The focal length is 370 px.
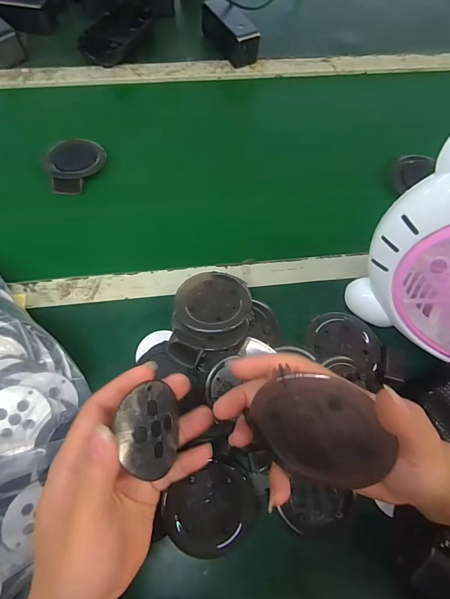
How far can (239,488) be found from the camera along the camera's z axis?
0.369 m

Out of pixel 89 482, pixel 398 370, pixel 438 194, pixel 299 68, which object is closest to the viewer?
pixel 89 482

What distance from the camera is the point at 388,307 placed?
41.5cm

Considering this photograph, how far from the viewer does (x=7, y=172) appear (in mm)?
721

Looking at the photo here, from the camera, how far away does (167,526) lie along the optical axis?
1.160ft

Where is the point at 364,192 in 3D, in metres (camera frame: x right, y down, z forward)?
(0.235, -0.182, 0.618)

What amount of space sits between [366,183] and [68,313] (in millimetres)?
512

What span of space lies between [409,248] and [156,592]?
15.80 inches

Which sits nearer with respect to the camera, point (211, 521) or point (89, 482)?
point (89, 482)

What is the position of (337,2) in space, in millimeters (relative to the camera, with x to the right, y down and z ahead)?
(243, -641, 791)

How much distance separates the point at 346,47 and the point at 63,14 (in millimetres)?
580

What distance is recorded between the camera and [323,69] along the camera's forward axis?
0.697 meters

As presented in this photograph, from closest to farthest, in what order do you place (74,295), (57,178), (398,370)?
(398,370)
(74,295)
(57,178)

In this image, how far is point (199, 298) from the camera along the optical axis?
434 millimetres

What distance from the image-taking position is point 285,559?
352mm

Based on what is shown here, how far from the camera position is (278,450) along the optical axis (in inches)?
10.02

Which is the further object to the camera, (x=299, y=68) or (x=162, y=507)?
(x=299, y=68)

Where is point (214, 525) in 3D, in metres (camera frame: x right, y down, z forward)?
(-0.010, 0.221, 0.358)

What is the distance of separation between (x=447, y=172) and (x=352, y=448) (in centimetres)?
23.9

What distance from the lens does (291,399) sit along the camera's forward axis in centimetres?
23.2

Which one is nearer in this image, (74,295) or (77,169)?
(74,295)

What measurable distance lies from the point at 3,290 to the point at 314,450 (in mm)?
390

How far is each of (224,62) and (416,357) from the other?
61.0 cm
